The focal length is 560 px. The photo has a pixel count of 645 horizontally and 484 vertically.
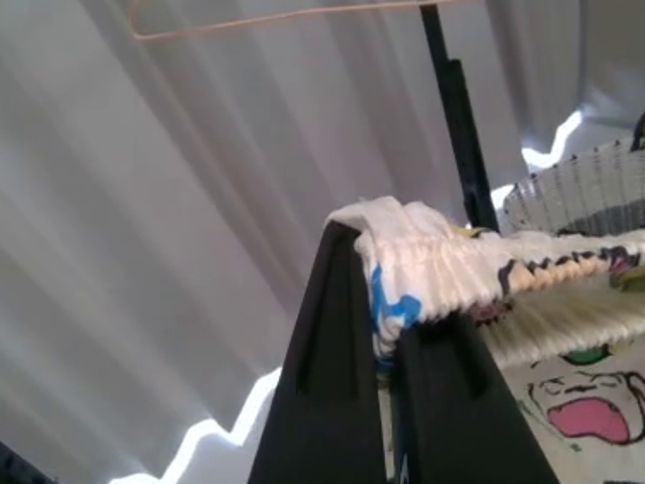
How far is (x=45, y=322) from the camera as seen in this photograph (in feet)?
3.405

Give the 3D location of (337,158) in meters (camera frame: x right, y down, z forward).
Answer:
(0.035, -0.188, 1.259)

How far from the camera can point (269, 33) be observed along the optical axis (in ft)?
3.507

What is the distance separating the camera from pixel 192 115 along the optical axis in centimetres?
105.6

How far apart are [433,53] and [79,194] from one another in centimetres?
65.3

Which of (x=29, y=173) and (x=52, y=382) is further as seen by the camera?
(x=52, y=382)

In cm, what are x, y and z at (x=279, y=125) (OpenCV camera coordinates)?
(-8.8, -24.0, 115.3)

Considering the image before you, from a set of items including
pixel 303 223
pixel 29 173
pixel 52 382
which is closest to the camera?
pixel 29 173

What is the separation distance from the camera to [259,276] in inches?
49.60

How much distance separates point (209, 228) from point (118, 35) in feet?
1.327

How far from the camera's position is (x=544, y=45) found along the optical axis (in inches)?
60.72

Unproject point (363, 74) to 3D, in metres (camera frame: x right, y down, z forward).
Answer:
(0.090, -0.367, 1.222)

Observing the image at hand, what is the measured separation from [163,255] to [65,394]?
0.335m

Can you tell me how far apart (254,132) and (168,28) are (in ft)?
0.831

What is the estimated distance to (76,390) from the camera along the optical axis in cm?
111.1

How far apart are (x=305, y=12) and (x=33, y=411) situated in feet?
3.110

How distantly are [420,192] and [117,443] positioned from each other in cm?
92.8

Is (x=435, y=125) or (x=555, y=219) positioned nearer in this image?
(x=555, y=219)

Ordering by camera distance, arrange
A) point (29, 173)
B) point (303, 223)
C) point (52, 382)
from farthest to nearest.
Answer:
1. point (303, 223)
2. point (52, 382)
3. point (29, 173)

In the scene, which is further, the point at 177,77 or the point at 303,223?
the point at 303,223

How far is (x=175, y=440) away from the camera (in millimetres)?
1283

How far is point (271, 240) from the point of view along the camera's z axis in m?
1.264

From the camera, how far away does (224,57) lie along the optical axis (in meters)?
1.039
